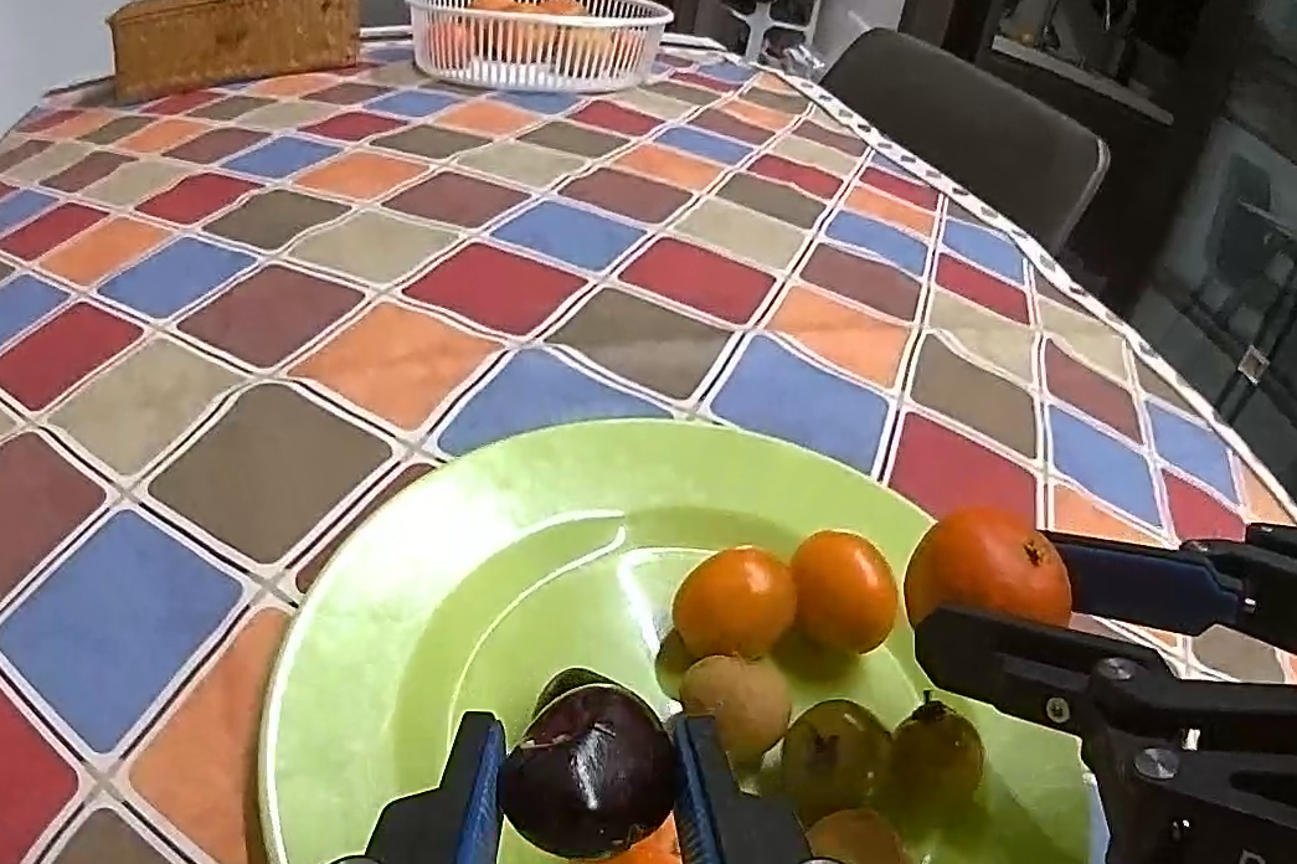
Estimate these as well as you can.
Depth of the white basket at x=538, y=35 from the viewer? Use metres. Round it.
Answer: 0.55 metres.
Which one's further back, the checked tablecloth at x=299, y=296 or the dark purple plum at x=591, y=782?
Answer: The checked tablecloth.
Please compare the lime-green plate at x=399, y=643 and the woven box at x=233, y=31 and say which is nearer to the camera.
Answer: The lime-green plate.
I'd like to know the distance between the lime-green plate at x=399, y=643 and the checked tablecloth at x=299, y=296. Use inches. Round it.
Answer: 8 inches.
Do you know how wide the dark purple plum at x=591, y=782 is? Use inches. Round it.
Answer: 1 inch.
